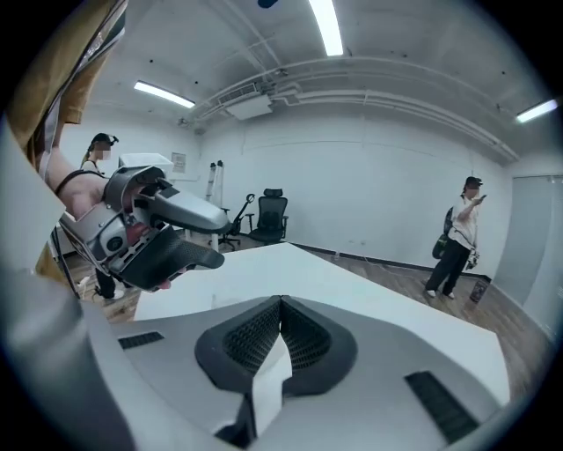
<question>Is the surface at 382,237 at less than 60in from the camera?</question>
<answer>No</answer>
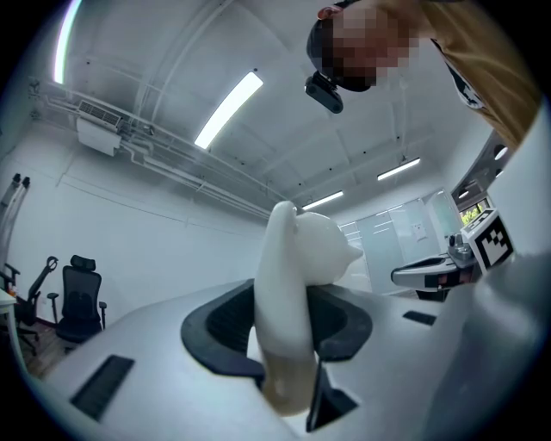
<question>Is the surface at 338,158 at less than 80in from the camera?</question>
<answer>No</answer>
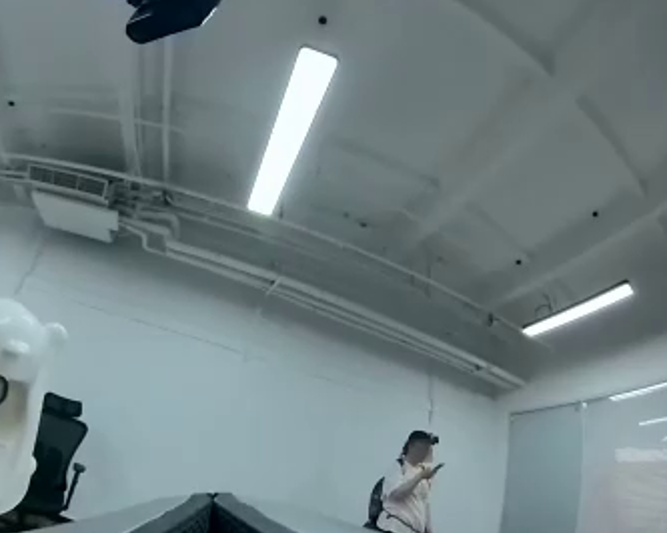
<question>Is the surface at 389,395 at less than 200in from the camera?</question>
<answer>Yes</answer>
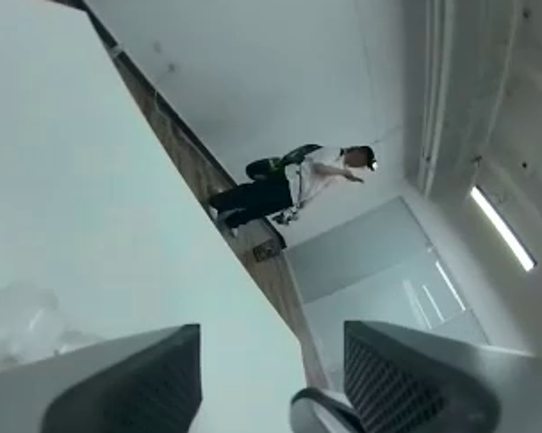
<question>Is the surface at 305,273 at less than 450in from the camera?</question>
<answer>Yes</answer>
